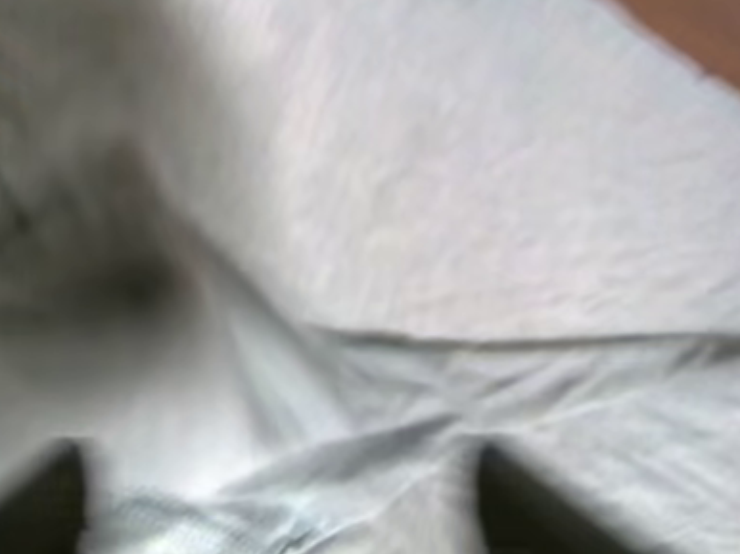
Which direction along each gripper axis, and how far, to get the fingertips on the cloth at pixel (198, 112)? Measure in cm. 2.6 centimeters left, then 2.5 centimeters up, then 12.3 centimeters forward
